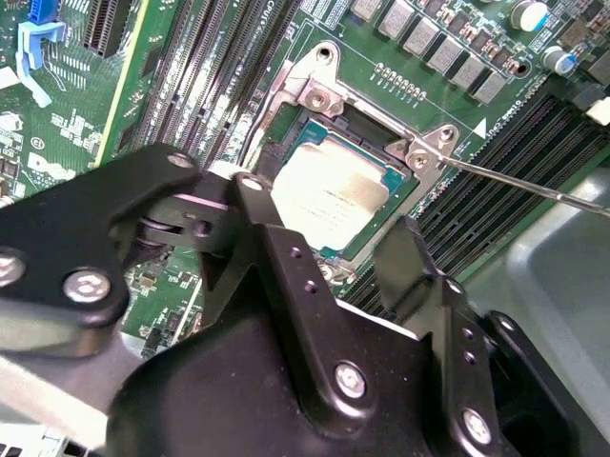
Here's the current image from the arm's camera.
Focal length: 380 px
Between the spot at pixel (69, 305) and the cpu @ (334, 195), the more distant from the lens is the cpu @ (334, 195).
The distance of the cpu @ (334, 195) from the spot at pixel (412, 189) is about 34 millimeters.
Seen from the camera, the green motherboard @ (167, 57) lies at a depth of 128 millimeters.
